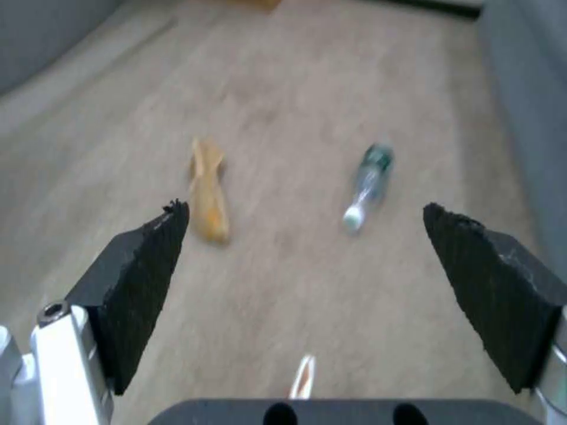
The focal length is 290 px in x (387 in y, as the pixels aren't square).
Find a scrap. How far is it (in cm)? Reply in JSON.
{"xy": [208, 201], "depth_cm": 51.1}
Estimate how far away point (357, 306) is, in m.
0.46
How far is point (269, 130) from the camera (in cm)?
70.4
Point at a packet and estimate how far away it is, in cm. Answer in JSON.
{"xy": [302, 378], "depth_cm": 30.3}
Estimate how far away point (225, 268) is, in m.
0.48
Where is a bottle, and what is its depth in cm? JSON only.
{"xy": [368, 186], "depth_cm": 54.3}
